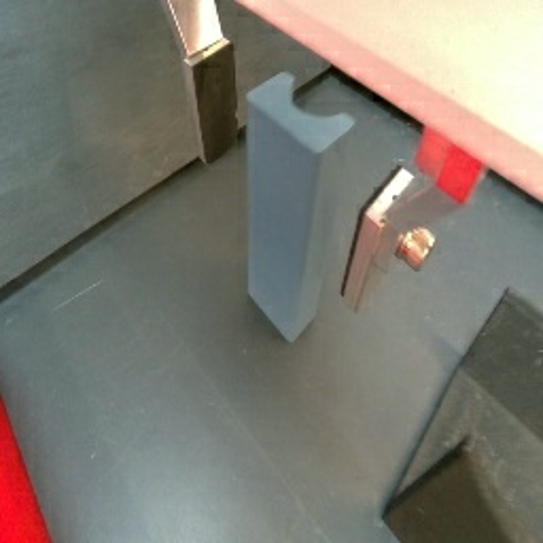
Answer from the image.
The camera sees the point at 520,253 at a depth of 23.3cm.
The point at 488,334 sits 17.4cm from the camera.
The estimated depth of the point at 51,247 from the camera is 20.6cm.
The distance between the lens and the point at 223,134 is 13.7cm.
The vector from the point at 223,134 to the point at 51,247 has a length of 13.9cm.
